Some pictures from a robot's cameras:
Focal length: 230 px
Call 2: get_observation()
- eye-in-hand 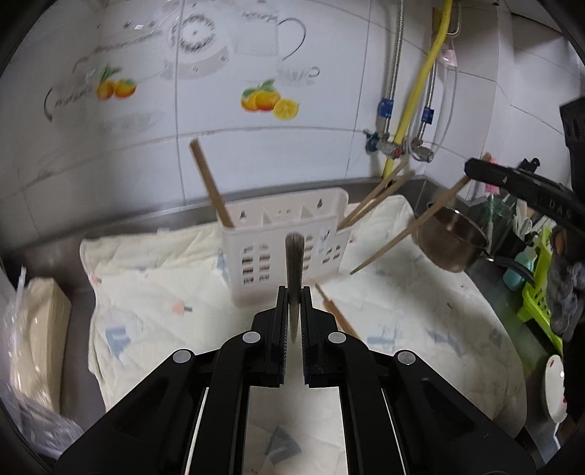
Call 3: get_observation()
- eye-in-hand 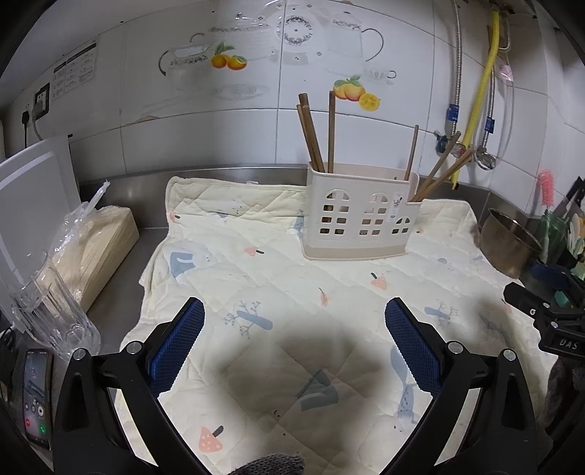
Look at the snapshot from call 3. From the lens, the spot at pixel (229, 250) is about 355 millimetres away.
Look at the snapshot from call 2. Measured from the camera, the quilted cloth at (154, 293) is 305 millimetres away.
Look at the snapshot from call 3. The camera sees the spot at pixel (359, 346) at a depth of 228 millimetres.
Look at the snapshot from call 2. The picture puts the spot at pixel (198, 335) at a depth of 272 millimetres.
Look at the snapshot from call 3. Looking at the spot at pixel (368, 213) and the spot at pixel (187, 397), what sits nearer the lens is the spot at pixel (187, 397).
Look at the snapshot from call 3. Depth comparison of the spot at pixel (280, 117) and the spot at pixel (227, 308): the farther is the spot at pixel (280, 117).
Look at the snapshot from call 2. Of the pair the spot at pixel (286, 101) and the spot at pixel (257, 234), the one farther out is the spot at pixel (286, 101).
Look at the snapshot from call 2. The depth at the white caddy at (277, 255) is 287 millimetres.
